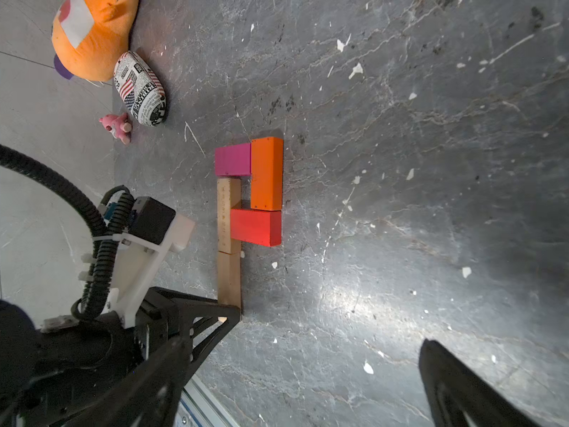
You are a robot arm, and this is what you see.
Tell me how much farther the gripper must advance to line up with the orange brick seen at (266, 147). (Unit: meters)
0.151 m
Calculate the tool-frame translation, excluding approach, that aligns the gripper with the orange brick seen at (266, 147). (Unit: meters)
0.038 m to the left and 0.043 m up
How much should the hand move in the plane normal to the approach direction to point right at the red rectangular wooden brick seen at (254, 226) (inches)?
2.0 in to the left and 0.9 in down
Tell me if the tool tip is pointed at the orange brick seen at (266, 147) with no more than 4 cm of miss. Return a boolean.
false
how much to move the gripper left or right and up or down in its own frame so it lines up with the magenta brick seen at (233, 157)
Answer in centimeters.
7.7 cm to the left and 2.8 cm up
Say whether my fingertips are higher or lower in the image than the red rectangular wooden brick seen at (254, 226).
lower
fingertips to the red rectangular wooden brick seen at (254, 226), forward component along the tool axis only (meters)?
0.134 m
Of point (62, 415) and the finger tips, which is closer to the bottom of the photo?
point (62, 415)
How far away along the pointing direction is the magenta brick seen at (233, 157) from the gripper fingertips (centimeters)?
17.6 cm
